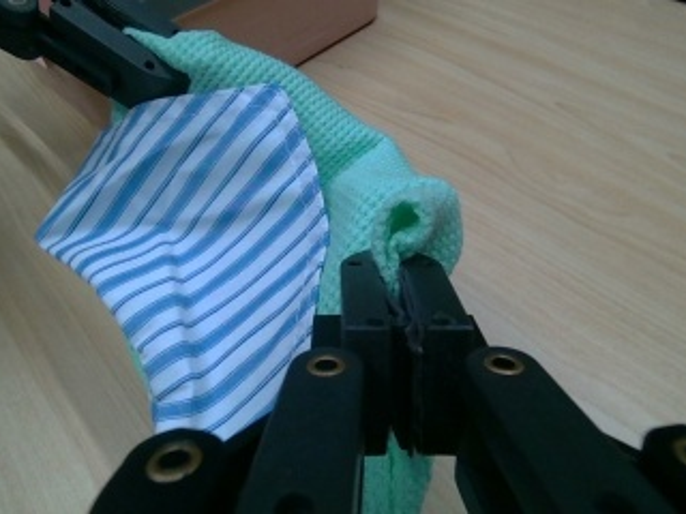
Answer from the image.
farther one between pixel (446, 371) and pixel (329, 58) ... pixel (329, 58)
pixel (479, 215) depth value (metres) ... 0.255
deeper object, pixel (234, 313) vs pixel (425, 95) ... pixel (425, 95)
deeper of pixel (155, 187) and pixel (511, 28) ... pixel (511, 28)
